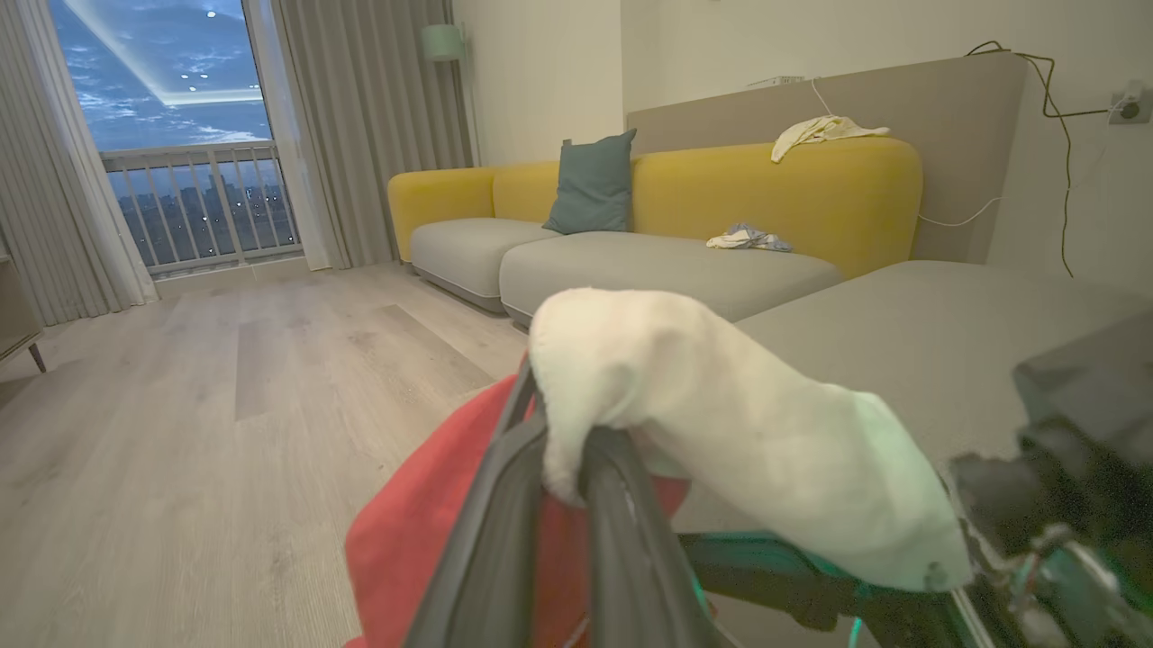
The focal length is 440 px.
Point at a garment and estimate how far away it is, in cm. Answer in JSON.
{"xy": [830, 127], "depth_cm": 139.0}
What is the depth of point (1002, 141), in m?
1.161
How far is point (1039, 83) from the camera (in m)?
1.114
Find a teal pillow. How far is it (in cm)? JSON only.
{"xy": [594, 185], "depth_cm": 200.9}
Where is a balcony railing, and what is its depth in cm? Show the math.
Pixel: (202, 196)
Edges: (193, 146), (210, 265)
Apparent size = √((210 − 193)² + (265 − 146)²) = 120 px
True size ≈ 85.2 cm
Distance from the camera = focal length × true size ÷ apparent size = 440 × 85.2 ÷ 120 = 312.4 cm
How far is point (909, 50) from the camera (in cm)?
148.6
